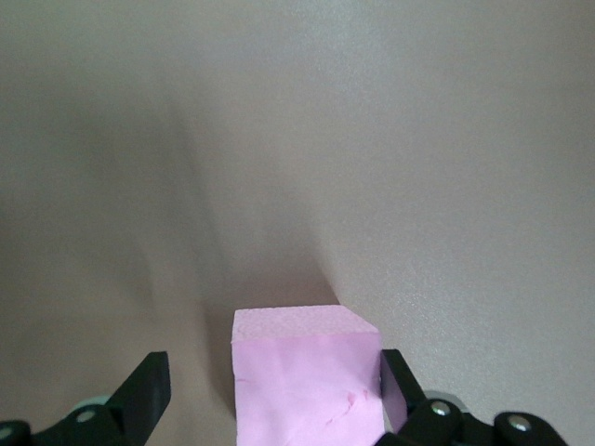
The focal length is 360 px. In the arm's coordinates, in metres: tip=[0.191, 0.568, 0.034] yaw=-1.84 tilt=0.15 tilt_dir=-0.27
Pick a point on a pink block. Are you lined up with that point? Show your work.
Pink block: pixel (307, 361)
Going straight down, the gripper lands at: (276, 355)
Offset right in the picture ≈ 0.013 m
Offset up in the picture ≈ 0.004 m
Picture right, in the arm's axes = (cos(yaw), sin(yaw)) = (cos(-1.84), sin(-1.84)) = (-0.266, -0.964)
Picture up, in the arm's axes = (-sin(yaw), cos(yaw)) = (0.964, -0.266)
Move = offset right * picture right + offset up * picture up = 0.013 * (-0.266, -0.964) + 0.004 * (0.964, -0.266) = (0.000, -0.014) m
Target = tip + move = (0.191, 0.568) + (0.000, -0.014) = (0.191, 0.554) m
Distance to move = sqrt(0.000^2 + (-0.014)^2) = 0.014 m
Lined up (within 0.02 m)? 0.014 < 0.02, so yes
